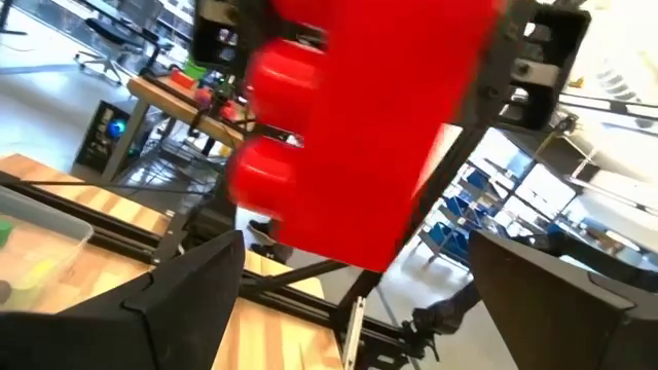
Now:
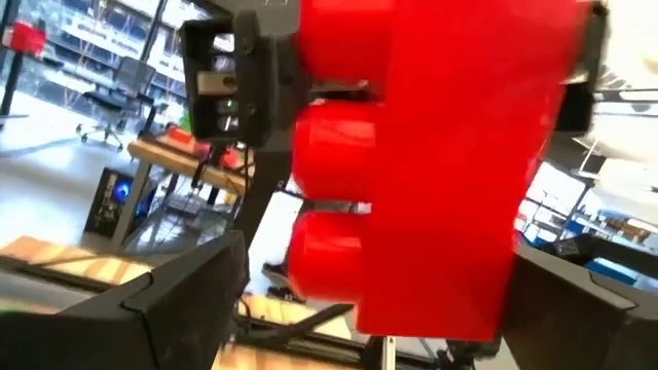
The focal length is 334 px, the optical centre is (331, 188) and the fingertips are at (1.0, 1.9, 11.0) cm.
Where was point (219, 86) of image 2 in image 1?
[222, 17]
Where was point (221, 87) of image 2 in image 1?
[224, 18]
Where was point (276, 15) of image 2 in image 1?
out of view
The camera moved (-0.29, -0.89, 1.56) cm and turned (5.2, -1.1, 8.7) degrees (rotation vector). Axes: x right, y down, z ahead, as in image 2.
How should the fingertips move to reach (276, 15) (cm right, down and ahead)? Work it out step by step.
Match in image 1: out of view, so can't triangulate
Depth by eye: about 13.2 cm
Right of the camera = (x - centre x) * depth / focal length = (276 - 331) * 13.2 / 334 = -2.2 cm
Down from the camera = (y - centre y) * depth / focal length = (15 - 188) * 13.2 / 334 = -6.8 cm
Offset = (right, down, depth) - fingertips = (-2.2, -6.8, 13.2) - (1.0, 1.9, 11.0) = (-3.2, -8.7, 2.2) cm
Between the fingers? no
